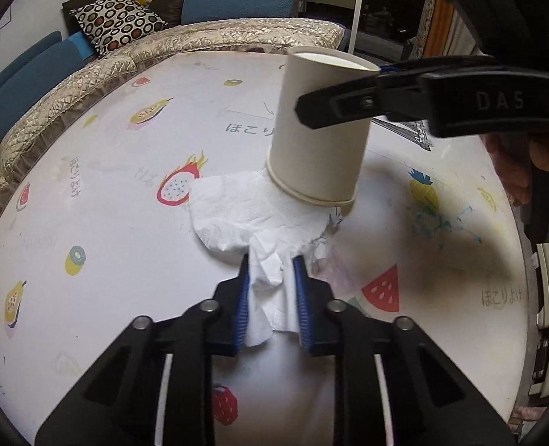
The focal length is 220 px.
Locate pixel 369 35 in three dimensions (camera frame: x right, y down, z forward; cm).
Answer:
(147.4, -284.6, 227.6)

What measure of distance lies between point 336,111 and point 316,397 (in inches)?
5.78

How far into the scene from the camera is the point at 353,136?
112mm

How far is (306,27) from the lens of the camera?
643mm

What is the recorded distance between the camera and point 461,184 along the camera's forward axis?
0.613 feet

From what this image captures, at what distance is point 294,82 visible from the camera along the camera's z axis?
0.324ft

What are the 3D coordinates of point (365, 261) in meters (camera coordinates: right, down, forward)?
(0.061, 0.026, 0.140)

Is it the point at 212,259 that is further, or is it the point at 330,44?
the point at 330,44

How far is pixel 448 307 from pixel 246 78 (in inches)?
14.49

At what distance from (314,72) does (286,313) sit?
11.9cm

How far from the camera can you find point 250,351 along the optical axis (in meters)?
0.11

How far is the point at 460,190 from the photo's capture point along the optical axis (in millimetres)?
181

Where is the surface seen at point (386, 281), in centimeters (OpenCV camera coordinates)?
(7.4, 4.0, 13.2)

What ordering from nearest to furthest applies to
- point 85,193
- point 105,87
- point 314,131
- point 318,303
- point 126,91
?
1. point 318,303
2. point 314,131
3. point 85,193
4. point 126,91
5. point 105,87

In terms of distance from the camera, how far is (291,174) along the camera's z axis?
13.7 centimetres

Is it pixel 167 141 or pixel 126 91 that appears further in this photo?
pixel 126 91

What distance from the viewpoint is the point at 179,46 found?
615mm

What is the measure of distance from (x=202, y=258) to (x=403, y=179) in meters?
0.18

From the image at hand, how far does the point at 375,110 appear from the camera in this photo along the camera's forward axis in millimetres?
75

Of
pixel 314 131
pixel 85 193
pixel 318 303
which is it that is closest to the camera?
pixel 318 303

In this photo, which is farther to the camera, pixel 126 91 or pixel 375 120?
pixel 126 91

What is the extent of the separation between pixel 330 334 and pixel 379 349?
0.02 meters

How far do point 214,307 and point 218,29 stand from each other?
0.99 meters
